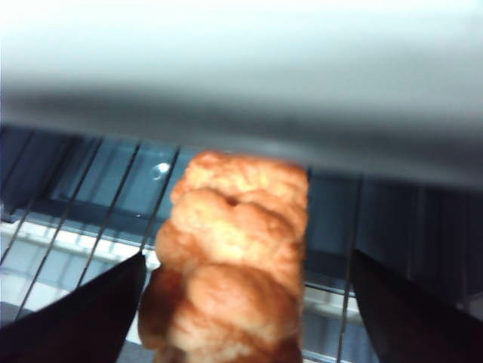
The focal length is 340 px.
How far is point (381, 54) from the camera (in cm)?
8.1
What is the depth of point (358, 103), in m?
0.090
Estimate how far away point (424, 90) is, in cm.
8.5
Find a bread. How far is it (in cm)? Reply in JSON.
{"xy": [222, 300], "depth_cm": 9.8}
